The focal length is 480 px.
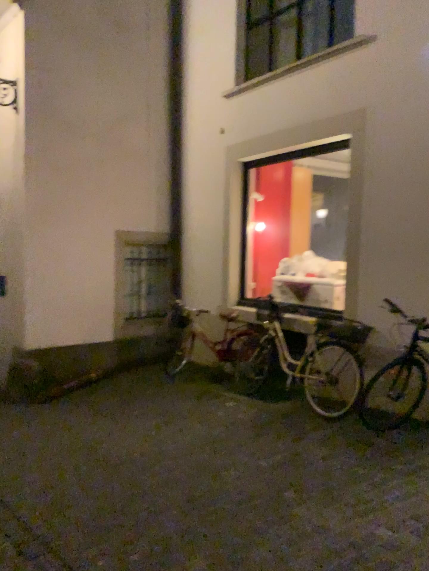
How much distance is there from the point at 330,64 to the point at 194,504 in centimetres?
418

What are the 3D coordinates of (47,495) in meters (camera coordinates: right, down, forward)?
(-1.12, 1.45, 3.22)

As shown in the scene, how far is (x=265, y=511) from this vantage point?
9.30 feet

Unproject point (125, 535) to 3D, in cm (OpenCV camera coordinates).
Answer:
(-49, 142, 265)

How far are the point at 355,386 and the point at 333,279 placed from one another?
1094 millimetres

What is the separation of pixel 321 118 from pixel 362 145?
0.58 meters

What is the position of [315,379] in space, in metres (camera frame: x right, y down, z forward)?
(1.01, 1.00, 4.77)

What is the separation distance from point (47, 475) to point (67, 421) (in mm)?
1364

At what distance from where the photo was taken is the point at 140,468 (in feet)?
11.7

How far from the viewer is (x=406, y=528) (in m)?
2.57

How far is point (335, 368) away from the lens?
15.2 feet

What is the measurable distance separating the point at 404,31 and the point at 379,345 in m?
2.80

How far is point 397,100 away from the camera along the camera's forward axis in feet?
14.0

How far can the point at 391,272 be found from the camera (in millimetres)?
4332

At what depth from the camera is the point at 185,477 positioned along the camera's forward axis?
336 centimetres

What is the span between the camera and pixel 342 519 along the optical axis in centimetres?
269

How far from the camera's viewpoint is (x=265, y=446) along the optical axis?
12.7 ft

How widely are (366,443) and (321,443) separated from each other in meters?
0.34
